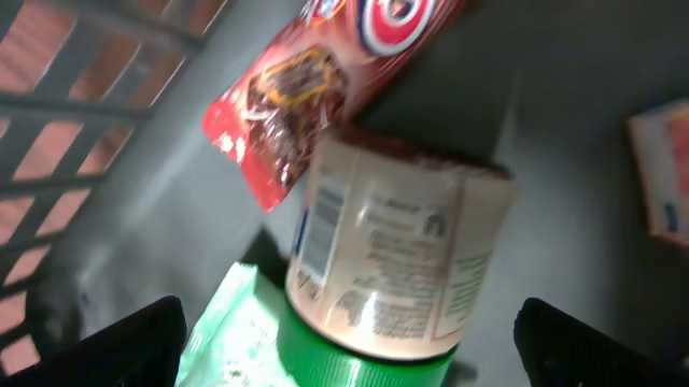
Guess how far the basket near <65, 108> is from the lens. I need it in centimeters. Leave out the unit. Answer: 10.3
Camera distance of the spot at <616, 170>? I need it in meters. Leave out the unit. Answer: 0.142
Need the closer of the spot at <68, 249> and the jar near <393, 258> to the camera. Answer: jar near <393, 258>
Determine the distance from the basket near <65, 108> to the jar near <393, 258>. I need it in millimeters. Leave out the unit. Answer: 106
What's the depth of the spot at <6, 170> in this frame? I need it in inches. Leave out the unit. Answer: 4.1
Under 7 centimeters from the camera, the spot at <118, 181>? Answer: No
